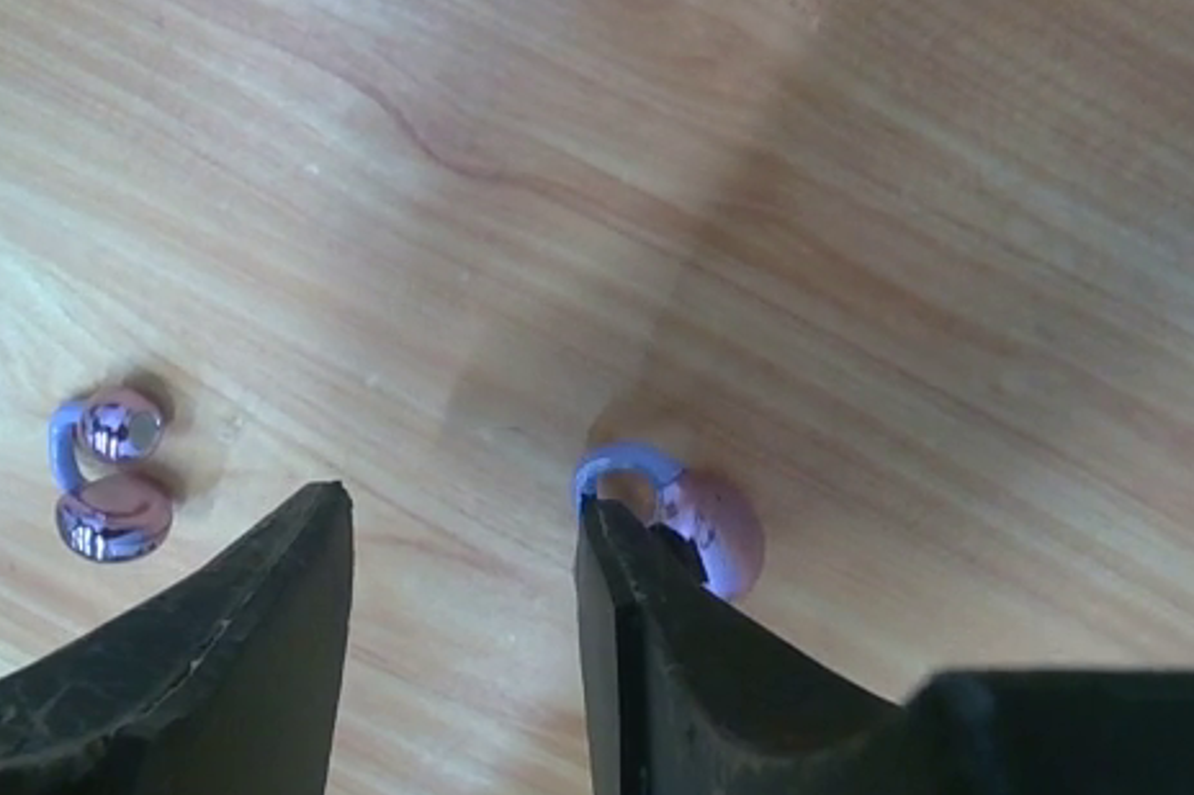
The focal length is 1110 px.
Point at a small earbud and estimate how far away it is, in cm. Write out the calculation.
Pixel: (117, 508)
Edges: (101, 393), (119, 559)
Size in the image = sqrt((119 - 101)**2 + (559 - 393)**2) = 167 px
Real size ~ 2.7 cm
Depth = focal length * real size / size in the image = 1110 * 2.7 / 167 = 17.9 cm
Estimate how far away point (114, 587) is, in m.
0.209
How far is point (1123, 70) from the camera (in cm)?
11.4
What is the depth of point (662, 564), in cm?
11.1
